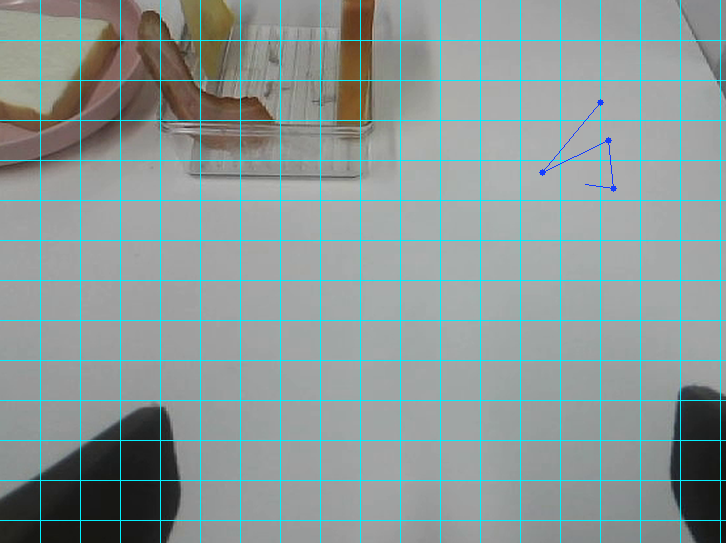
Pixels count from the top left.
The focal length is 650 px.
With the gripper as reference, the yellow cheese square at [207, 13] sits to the left.
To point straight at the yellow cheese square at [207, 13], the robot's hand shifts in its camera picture up.
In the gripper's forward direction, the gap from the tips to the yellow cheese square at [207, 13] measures 16.4 inches.
